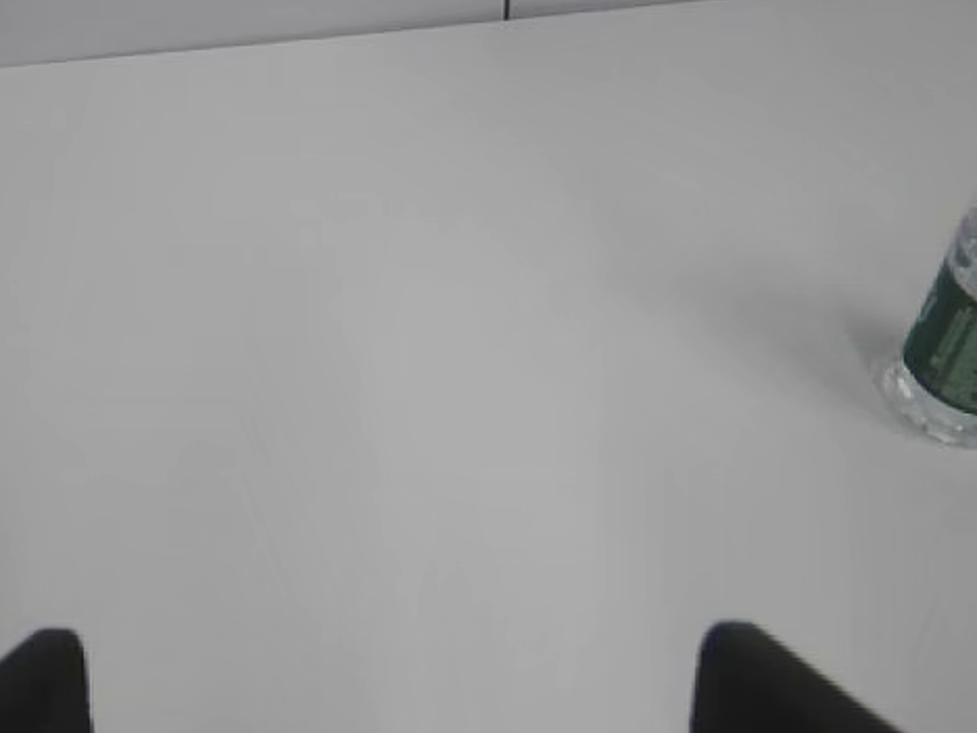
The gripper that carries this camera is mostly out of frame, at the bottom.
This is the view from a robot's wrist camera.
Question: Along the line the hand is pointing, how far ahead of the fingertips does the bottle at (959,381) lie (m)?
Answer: Something like 0.279 metres.

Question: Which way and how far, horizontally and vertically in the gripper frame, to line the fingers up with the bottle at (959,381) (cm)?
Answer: Shift 22.4 centimetres to the right and 6.1 centimetres down.

